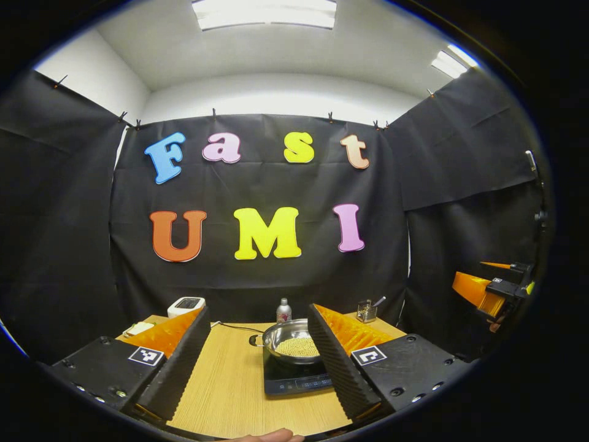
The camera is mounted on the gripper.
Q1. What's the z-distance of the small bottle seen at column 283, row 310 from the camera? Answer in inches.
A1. 26

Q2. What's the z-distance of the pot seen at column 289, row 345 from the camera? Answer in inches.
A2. 18

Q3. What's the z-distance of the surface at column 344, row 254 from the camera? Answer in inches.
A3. 40

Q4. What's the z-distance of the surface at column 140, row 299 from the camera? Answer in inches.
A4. 28

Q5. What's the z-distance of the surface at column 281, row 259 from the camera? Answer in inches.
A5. 38

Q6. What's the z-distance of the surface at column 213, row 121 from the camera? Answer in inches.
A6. 43

